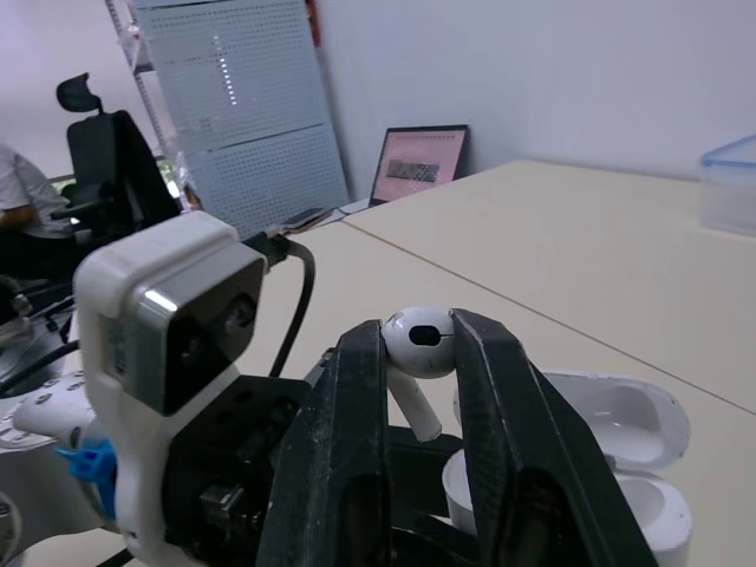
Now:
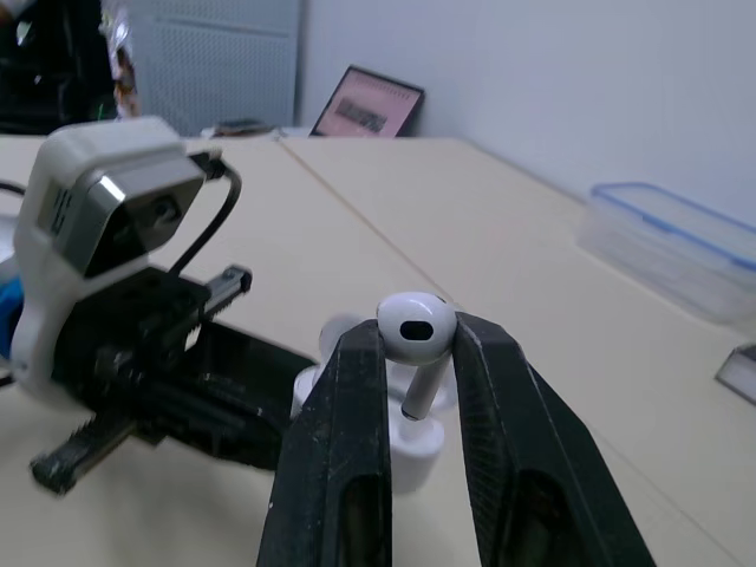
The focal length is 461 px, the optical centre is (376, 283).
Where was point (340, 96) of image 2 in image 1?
[387, 160]
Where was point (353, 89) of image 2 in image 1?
[397, 149]
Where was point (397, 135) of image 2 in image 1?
[454, 178]
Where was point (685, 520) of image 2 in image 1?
out of view
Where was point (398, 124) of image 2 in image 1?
[452, 167]
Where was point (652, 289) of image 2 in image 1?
out of view
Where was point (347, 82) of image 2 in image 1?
[390, 144]
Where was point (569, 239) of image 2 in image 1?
[689, 223]
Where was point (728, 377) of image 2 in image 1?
out of view
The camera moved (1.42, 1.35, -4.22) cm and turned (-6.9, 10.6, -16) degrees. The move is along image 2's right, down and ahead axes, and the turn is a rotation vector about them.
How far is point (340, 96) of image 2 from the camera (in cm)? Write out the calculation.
Match in image 1: (387, 160)
Lens distortion: small
With the camera's turn undone = (387, 160) rotated by (6.9, -10.6, 16) degrees = (344, 94)
Parallax in x = 344 - 340 = 4 px, too small to triangulate
Estimated depth ≈ 127.7 cm
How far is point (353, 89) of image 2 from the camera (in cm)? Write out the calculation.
Match in image 1: (397, 149)
Lens distortion: small
With the camera's turn undone = (397, 149) rotated by (6.9, -10.6, 16) degrees = (357, 86)
Parallax in x = 357 - 353 = 4 px, too small to triangulate
Estimated depth ≈ 124.1 cm
